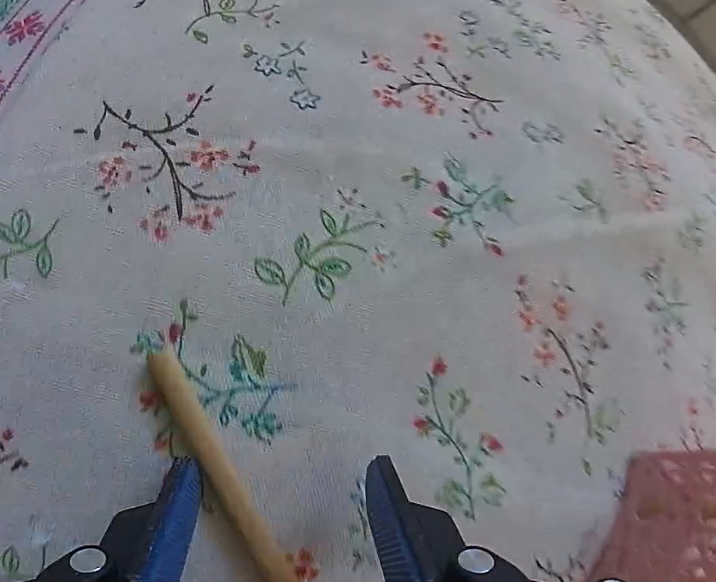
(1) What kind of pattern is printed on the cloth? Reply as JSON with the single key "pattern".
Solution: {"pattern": "floral"}
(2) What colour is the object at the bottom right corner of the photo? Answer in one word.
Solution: Pink
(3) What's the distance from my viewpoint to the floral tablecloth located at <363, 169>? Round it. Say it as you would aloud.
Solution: sixteen centimetres
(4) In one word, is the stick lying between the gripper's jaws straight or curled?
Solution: Straight
